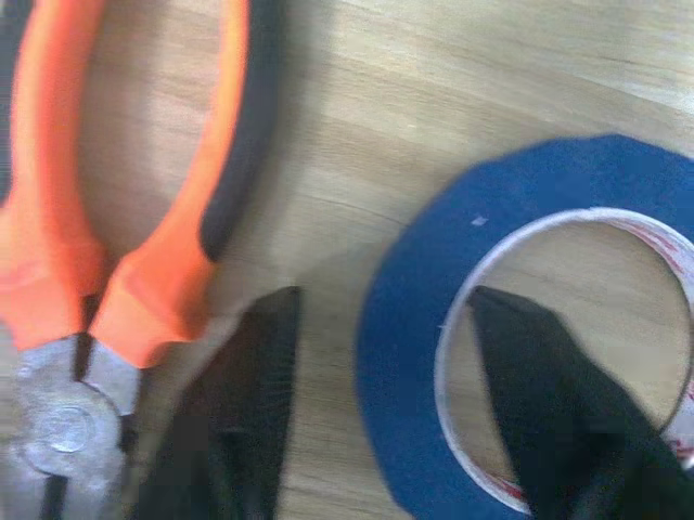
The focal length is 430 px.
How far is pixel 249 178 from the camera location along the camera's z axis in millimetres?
87

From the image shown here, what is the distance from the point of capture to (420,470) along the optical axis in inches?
3.89

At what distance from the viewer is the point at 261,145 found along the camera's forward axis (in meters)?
0.087

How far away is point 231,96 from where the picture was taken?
0.275 feet

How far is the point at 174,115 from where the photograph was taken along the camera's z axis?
92mm

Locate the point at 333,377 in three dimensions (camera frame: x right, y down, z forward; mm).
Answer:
(-2, 28, 103)

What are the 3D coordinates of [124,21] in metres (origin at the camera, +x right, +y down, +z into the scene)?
(-0.046, -0.050, 0.089)

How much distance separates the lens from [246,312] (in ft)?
0.272

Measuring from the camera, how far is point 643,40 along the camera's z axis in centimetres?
10.6

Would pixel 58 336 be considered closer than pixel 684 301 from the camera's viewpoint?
Yes

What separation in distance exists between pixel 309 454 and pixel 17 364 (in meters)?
0.067

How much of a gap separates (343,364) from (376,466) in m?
0.027

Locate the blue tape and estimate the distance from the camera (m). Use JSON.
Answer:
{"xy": [412, 324], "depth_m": 0.098}

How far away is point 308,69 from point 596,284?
3.56 inches

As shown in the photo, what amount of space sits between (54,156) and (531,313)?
9.5 centimetres

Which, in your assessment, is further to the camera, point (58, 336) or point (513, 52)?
point (513, 52)

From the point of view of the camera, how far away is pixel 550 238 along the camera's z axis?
107 millimetres

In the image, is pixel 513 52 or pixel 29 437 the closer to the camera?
pixel 29 437
